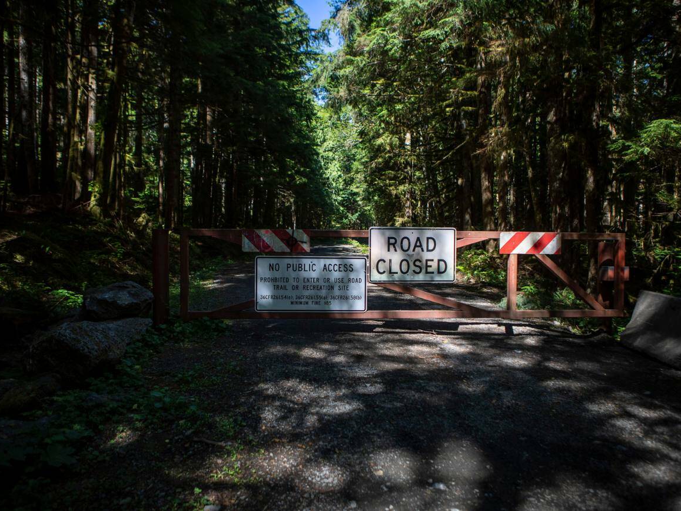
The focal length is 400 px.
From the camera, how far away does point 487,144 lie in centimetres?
1271

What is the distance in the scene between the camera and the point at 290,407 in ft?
11.7

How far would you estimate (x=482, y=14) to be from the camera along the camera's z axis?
10.9m

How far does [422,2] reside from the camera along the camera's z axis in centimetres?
1180

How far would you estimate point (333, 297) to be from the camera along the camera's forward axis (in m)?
5.90

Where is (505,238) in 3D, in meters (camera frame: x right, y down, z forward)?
(2.49, -0.25, 6.01)

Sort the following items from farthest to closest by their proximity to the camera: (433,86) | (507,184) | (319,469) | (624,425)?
(507,184) → (433,86) → (624,425) → (319,469)

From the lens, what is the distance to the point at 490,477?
2.60 m

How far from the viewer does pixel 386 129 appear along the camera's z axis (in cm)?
2011

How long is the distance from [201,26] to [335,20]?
1008 cm

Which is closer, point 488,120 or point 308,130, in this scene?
point 488,120

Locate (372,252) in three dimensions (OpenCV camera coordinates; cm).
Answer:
(48, -5, 589)

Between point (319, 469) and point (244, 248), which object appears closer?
point (319, 469)

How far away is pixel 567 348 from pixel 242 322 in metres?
5.08

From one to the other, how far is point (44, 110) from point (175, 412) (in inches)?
585

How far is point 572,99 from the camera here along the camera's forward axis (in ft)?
31.2

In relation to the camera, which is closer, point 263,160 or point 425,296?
point 425,296

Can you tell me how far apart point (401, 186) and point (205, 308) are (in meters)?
17.1

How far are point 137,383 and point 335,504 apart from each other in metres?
2.59

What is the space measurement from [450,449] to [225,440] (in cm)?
167

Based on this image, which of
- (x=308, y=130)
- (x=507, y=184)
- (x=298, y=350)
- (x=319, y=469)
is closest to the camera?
(x=319, y=469)

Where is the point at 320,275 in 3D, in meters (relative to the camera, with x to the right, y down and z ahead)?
(-0.29, 0.30, 5.87)

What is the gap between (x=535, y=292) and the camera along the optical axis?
34.2ft
